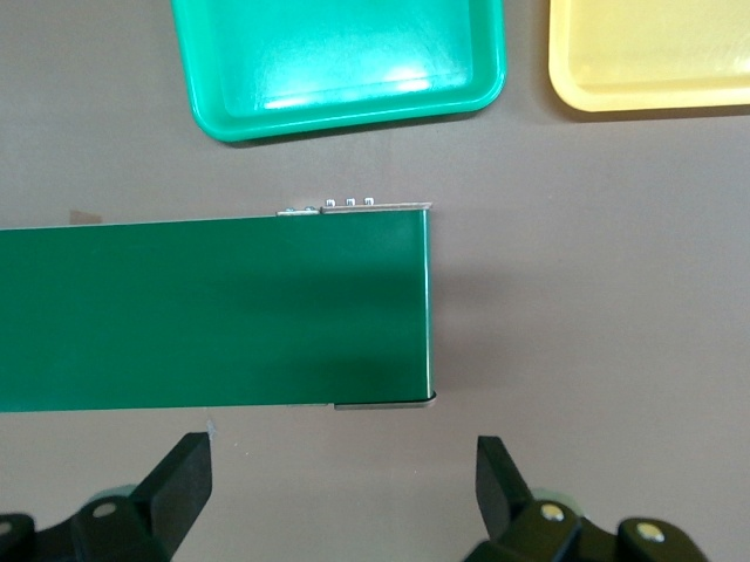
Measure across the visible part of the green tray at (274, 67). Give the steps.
True size ~ 25.3 cm
Edge pixels: (184, 70), (505, 70)
Size in pixels = 505 - 184 = 321 px
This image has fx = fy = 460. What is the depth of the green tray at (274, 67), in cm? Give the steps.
Depth = focal length * true size / size in pixels = 460 * 25.3 / 321 = 36.3 cm
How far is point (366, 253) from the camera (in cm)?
33.8
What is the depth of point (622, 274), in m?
0.41
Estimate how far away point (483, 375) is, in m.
0.43
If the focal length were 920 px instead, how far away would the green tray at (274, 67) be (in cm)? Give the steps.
Depth = focal length * true size / size in pixels = 920 * 25.3 / 321 = 72.5 cm
